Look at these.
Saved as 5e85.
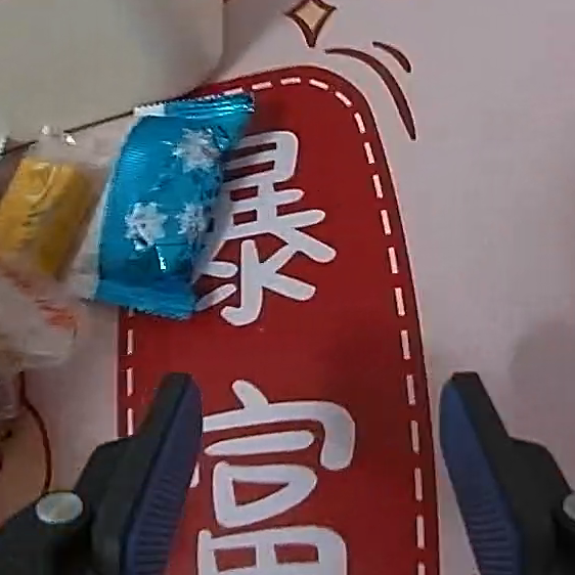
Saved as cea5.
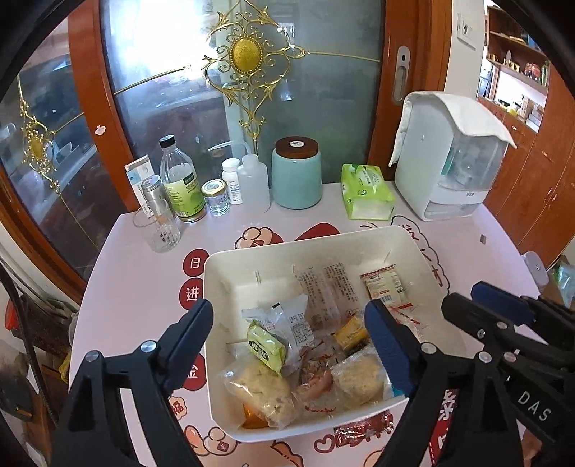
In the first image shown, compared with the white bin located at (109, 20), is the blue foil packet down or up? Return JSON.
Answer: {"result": "down"}
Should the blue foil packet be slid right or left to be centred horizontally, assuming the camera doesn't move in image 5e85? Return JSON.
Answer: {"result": "right"}
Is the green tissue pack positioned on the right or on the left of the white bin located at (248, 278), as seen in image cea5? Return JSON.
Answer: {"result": "right"}
